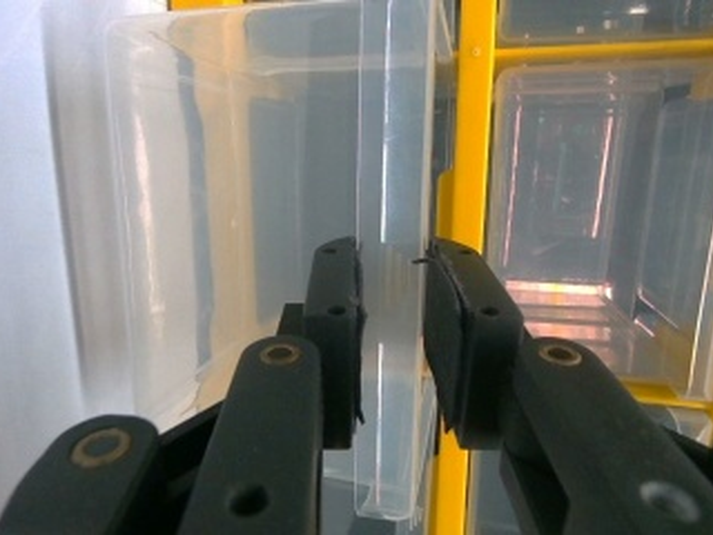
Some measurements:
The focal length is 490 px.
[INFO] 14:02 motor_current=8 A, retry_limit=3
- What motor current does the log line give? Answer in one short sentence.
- The log line gives a motor current of 8 A.
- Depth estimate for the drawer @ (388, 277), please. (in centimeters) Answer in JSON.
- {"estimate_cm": 11.4}
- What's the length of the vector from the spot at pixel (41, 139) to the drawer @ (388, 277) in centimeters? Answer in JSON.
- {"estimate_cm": 10.6}
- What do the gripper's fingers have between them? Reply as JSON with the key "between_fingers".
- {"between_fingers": "the edge of a clear plastic bin"}
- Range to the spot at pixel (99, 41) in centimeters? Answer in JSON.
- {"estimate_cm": 15.2}
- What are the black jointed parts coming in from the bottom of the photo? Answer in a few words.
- The gripper's fingers.
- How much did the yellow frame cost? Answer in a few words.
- Can't tell from the photo.
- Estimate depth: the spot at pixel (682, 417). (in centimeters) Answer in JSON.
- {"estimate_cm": 17.1}
